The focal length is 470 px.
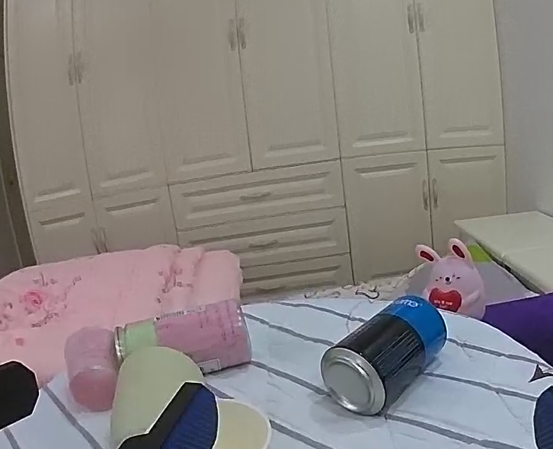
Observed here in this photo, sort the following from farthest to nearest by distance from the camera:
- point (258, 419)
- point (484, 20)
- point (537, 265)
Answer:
1. point (484, 20)
2. point (537, 265)
3. point (258, 419)

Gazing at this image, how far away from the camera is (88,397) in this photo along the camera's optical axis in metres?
0.41

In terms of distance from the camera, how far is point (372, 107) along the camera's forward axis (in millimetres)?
2032

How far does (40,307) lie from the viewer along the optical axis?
122.0 cm

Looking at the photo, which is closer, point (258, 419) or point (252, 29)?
point (258, 419)

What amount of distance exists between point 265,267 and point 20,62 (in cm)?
162.4

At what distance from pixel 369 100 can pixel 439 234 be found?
2.345ft

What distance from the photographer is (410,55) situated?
1.97 metres

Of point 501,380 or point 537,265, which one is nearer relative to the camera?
point 501,380

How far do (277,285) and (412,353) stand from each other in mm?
1841

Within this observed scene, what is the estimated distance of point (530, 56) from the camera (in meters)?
1.64

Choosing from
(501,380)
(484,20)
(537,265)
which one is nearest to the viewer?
(501,380)

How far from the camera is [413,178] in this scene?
82.37 inches

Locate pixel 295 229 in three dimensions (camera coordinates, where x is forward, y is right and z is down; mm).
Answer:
(2150, 85, 23)

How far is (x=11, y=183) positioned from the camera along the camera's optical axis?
328.8 centimetres

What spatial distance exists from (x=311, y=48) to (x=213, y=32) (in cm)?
44.5

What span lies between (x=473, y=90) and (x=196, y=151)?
129.8 centimetres

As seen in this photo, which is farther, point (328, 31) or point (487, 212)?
point (487, 212)

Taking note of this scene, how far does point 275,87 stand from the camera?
2.02m

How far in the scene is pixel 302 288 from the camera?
7.197 ft

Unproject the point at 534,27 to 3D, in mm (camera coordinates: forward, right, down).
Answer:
(1567, 985, -827)

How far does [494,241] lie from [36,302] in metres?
1.47

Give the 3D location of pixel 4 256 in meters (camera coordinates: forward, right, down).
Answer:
(3.147, -2.097, 0.187)
